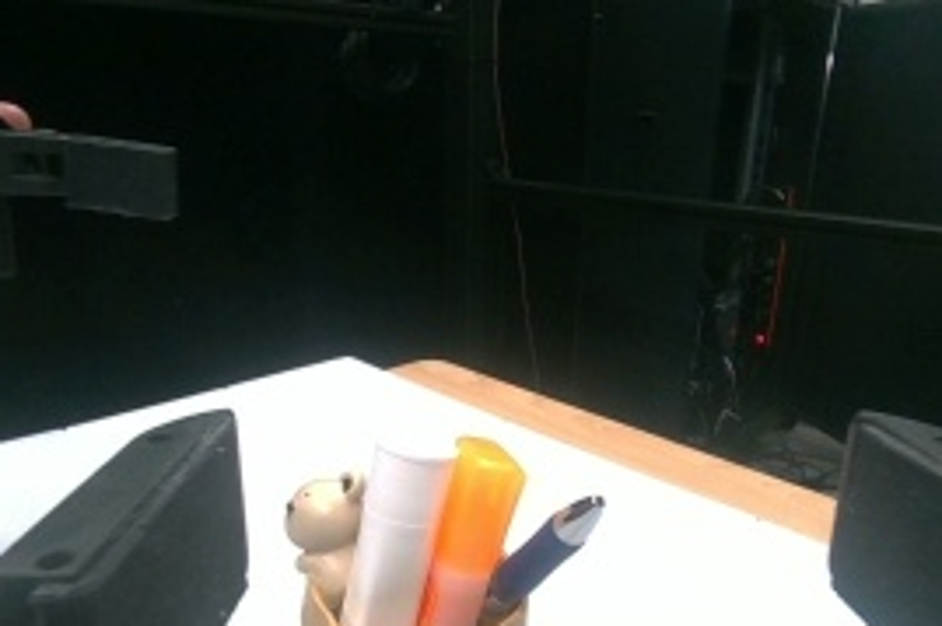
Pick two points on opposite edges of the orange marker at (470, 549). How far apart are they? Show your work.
Physical size ≈ 1.9 cm
Edges: (437, 541), (498, 556)
Size in pixels = √((498 − 437)² + (556 − 541)²) = 63 px
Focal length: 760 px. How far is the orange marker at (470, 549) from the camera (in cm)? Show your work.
Depth = focal length × physical size / size in pixels = 760 × 1.9 / 63 = 22.9 cm
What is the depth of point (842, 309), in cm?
190.5
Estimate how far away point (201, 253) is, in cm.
118.0
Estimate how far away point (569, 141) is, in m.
1.49
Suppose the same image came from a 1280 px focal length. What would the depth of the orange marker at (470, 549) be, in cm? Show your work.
Depth = focal length × physical size / size in pixels = 1280 × 1.9 / 63 = 38.6 cm
